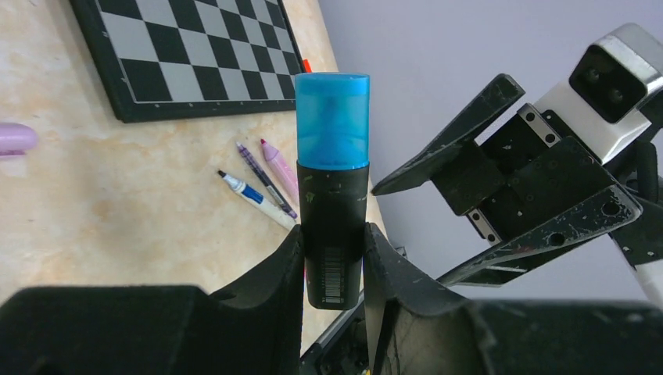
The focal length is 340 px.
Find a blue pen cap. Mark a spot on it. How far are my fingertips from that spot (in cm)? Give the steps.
Where the fingertips would meet: at (337, 231), depth ≈ 14.9 cm
Blue pen cap: at (330, 93), depth ≈ 11.1 cm
Forward = object depth − fingertip depth = 11.1 − 14.9 = -3.8 cm
Right of the fingertips ≈ -0.2 cm
Down from the fingertips ≈ -5.0 cm
Total distance = √(forward² + right² + down²) = √((-3.8)² + (-0.2)² + (-5.0)²) = 6.3 cm
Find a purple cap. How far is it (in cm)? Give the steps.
Location: (17, 134)
Edges: (19, 124), (19, 155)
Size in the image = 155 − 124 = 31 px
True size ≈ 1.8 cm
Depth = focal length × true size ÷ size in the image = 340 × 1.8 ÷ 31 = 19.7 cm
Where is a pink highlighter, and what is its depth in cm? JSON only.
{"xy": [272, 155], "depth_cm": 41.1}
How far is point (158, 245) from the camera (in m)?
0.270
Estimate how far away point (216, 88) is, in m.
0.341
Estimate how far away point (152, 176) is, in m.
0.279
